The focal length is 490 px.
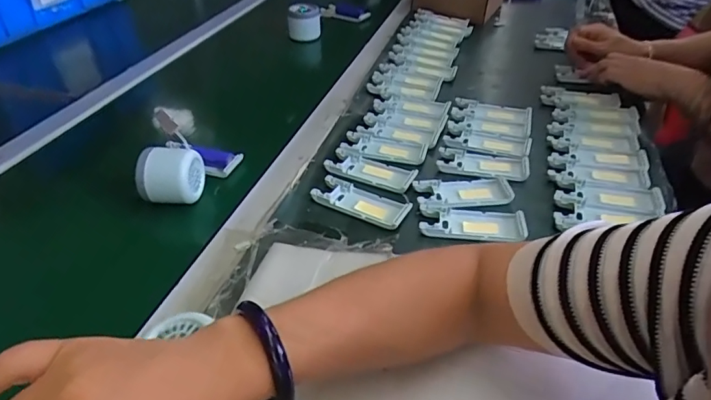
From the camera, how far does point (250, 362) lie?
10.38 inches

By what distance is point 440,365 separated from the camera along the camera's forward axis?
351 millimetres

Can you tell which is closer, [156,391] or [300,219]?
[156,391]

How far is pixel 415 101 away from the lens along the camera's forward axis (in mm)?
701

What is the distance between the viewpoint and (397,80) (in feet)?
2.49

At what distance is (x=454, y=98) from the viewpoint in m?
0.70

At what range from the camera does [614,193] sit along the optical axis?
1.745ft

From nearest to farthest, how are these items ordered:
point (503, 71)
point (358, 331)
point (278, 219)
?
point (358, 331) < point (278, 219) < point (503, 71)

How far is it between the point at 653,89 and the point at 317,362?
0.62 meters

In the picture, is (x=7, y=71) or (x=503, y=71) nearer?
(x=503, y=71)

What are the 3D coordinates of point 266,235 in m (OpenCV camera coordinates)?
(-0.088, 0.035, 0.481)

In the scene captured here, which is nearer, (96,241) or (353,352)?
(353,352)

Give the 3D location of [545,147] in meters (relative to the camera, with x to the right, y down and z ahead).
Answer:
(0.235, -0.064, 0.604)

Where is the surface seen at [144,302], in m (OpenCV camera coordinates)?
(-0.501, 0.243, 1.162)

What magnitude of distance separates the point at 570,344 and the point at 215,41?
103.4 centimetres

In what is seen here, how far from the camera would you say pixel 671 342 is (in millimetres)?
239

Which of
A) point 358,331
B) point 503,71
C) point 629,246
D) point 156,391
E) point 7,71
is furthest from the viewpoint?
point 7,71

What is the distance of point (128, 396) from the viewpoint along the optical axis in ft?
0.74

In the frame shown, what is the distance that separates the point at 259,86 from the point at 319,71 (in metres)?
0.24

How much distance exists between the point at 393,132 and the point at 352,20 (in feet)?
1.43

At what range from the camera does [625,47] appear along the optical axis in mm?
747

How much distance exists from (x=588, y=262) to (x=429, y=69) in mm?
560

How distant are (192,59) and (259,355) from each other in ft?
3.67
